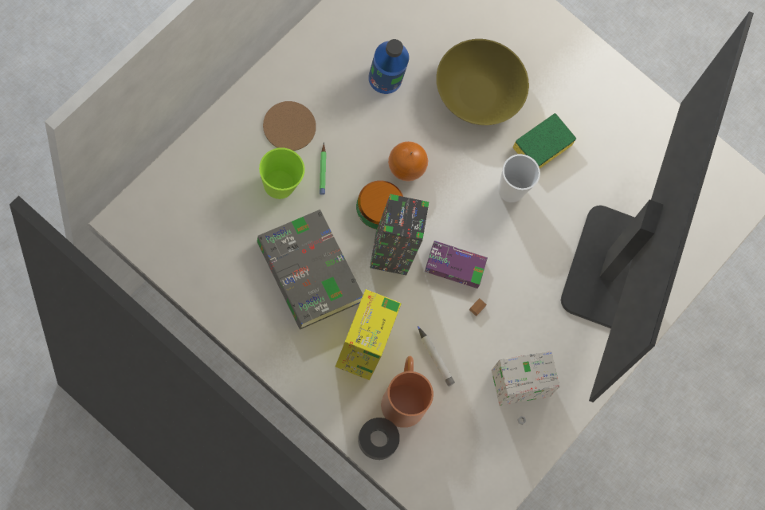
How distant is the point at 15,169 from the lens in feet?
12.13

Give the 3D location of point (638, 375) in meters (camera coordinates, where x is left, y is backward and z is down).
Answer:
(-0.596, -3.731, 0.281)

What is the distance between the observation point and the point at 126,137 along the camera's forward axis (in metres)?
2.79

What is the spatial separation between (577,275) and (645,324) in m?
0.47

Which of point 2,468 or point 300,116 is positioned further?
point 2,468

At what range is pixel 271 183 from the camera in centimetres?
289.8

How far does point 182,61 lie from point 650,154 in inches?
35.40

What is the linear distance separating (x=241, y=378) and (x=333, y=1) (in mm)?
977

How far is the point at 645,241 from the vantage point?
8.860 ft

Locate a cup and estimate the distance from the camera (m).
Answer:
(281, 172), 2.907 m

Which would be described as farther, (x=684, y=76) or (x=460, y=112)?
(x=684, y=76)

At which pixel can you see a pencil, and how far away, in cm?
(323,170), 291.3 cm

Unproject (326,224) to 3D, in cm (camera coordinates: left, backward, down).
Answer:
(10.0, -285.3, -5.5)

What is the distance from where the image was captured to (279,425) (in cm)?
358.6

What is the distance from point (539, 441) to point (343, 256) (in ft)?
1.55

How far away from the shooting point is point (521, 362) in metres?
2.77

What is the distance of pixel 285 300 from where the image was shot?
2835 millimetres

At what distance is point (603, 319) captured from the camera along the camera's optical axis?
289.0 centimetres

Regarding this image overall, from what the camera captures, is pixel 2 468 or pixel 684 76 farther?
pixel 684 76
